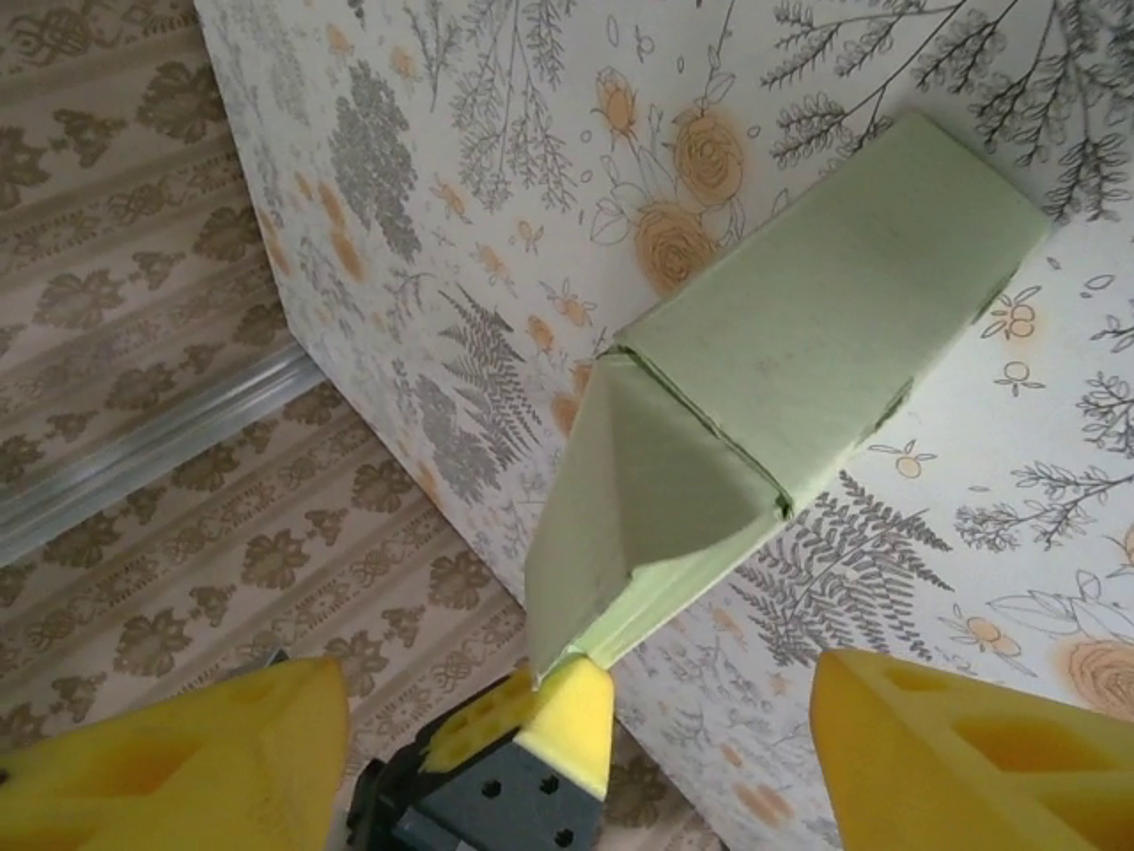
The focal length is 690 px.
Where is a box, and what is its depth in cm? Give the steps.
Location: (798, 339)
Opposite edges: (665, 302), (824, 483)
Apparent span = sqrt((824 - 665)^2 + (483 - 302)^2) = 241 px
Real span ≈ 4.0 cm
Distance = focal length * real span / apparent span = 690 * 4.0 / 241 = 11.5 cm
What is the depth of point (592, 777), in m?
0.208
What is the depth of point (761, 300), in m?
0.123
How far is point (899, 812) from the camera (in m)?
0.070
